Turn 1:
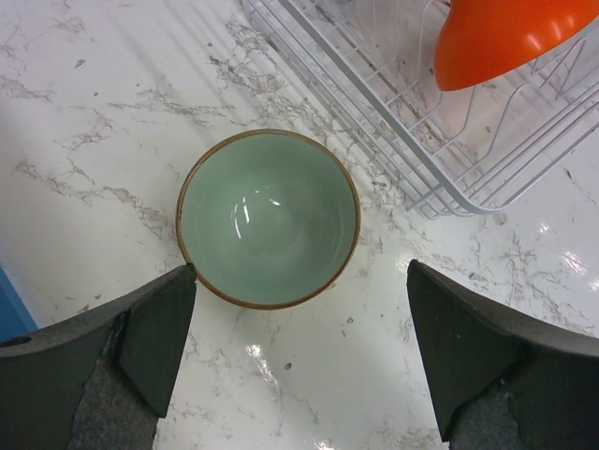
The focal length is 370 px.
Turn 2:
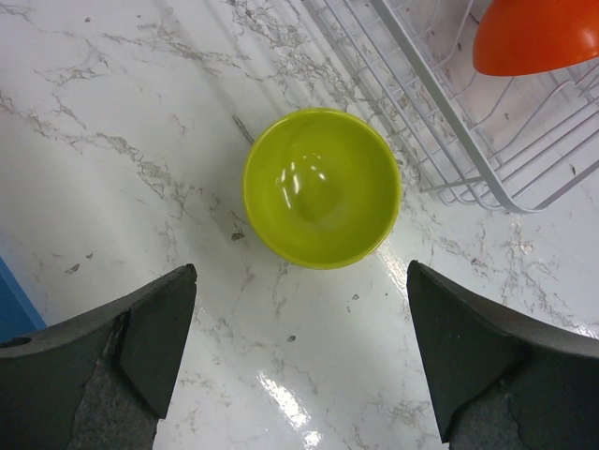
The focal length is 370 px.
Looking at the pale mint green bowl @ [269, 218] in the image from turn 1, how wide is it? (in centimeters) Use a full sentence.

A grasp on the pale mint green bowl @ [269, 218] in the image from turn 1 requires a jaw opening of about 11.9 cm.

